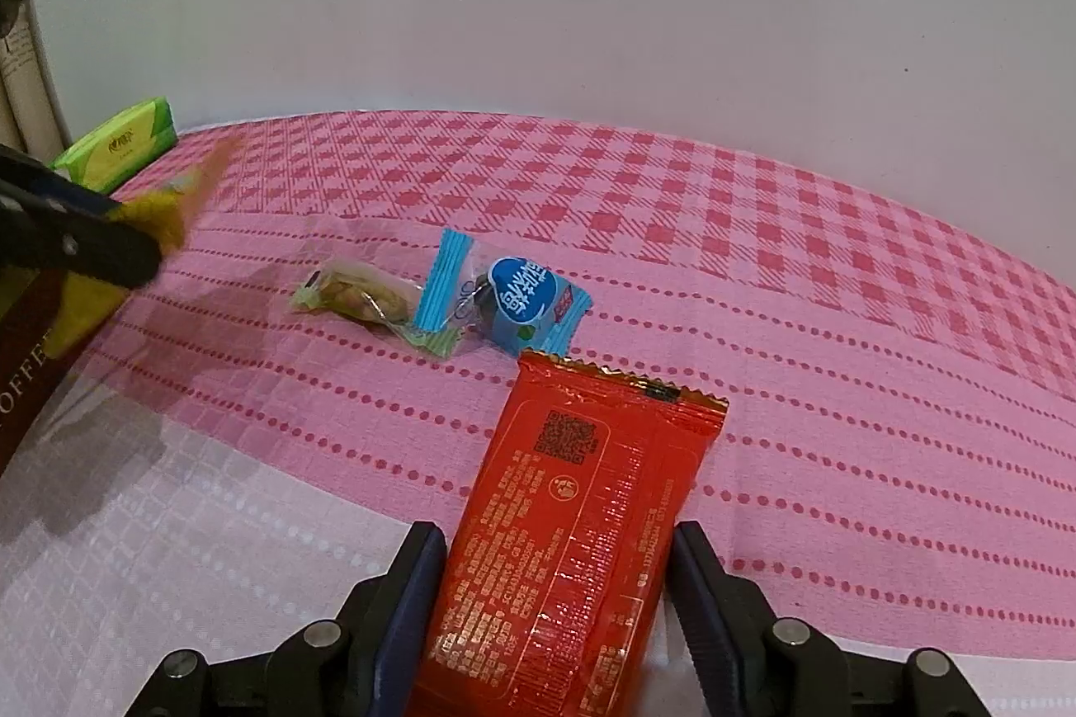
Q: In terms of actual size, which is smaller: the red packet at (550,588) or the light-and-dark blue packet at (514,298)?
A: the light-and-dark blue packet
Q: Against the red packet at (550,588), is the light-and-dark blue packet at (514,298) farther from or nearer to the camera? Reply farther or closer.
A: farther
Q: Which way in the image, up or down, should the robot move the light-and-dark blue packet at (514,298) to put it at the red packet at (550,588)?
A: down
